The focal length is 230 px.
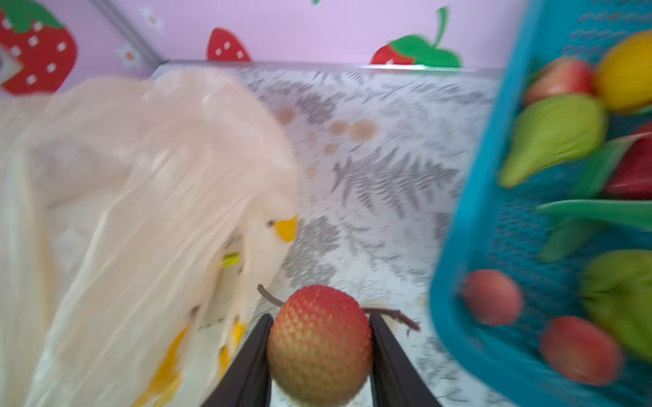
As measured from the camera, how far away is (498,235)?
0.23 metres

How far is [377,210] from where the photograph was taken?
284mm

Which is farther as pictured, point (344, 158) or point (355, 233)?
point (344, 158)

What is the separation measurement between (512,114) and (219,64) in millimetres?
607

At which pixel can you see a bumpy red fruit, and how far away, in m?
(319, 355), 0.072 m

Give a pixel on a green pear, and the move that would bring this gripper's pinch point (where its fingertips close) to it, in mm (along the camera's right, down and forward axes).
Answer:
(554, 136), offset (207, -102, 108)

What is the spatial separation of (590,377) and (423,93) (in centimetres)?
32.2

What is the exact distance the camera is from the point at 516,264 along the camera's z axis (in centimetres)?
21.8

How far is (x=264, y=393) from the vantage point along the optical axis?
81 millimetres

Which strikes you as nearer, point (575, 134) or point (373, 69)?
point (575, 134)

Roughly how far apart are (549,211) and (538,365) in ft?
0.41

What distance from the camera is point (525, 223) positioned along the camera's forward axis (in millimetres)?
230

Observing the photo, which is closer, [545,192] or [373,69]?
[545,192]

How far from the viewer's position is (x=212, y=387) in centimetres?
24.4

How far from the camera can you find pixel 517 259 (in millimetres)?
218

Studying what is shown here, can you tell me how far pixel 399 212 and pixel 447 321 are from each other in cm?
15.4

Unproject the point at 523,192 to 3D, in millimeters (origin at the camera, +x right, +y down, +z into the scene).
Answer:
(213, -6, 242)

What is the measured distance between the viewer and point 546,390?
11.1 cm

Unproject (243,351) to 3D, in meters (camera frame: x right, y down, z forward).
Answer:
(-0.025, 0.046, 0.072)
